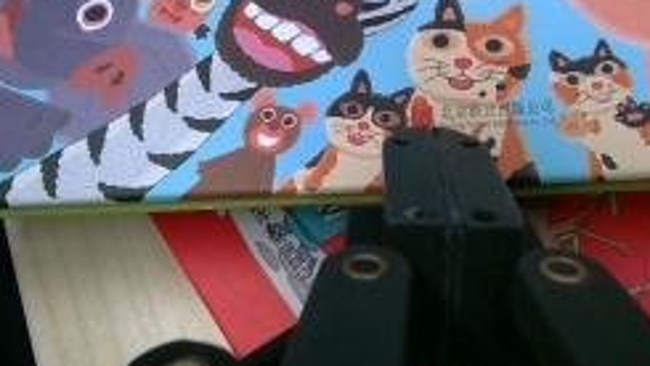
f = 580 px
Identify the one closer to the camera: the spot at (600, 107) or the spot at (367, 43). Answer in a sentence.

The spot at (600, 107) is nearer the lens.

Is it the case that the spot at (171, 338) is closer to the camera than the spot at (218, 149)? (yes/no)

no

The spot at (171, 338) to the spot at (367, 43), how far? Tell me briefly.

Just about 3.2 in.

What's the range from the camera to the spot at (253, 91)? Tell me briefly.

Roughly 4.8 in from the viewpoint.

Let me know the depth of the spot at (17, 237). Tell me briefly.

6.3 in, roughly.

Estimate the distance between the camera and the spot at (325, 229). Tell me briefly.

About 5.1 in from the camera.

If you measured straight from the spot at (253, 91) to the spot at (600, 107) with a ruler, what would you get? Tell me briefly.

Best guess: 2.7 in.

